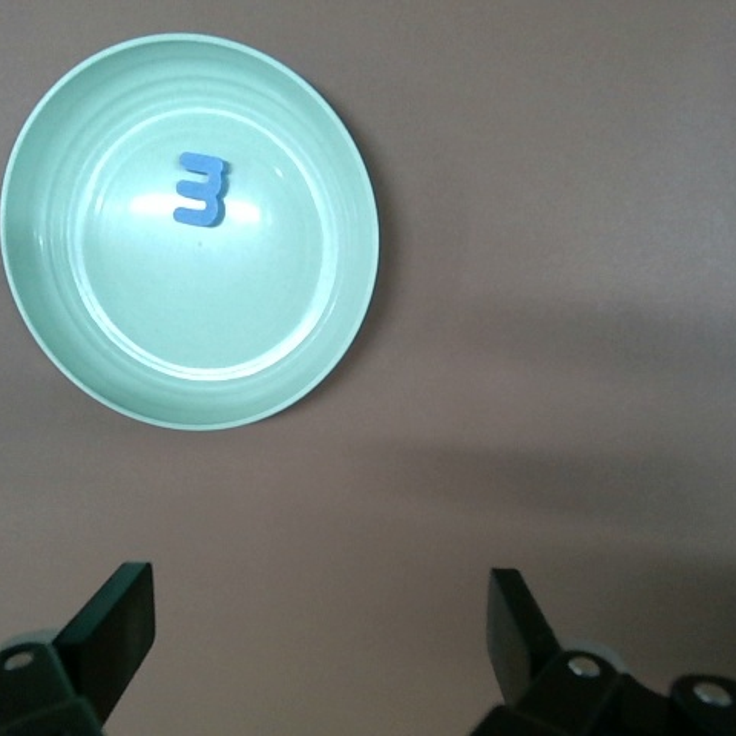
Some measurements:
Only counting the approach direction, the green plate at (189, 215) is forward of the fingertip plane by 166 millimetres.
The lateral offset of the green plate at (189, 215) from the gripper fingertips is 81 millimetres left.
In the wrist camera image, the vertical offset of the green plate at (189, 215) from the gripper's pointing line is 134 millimetres up.
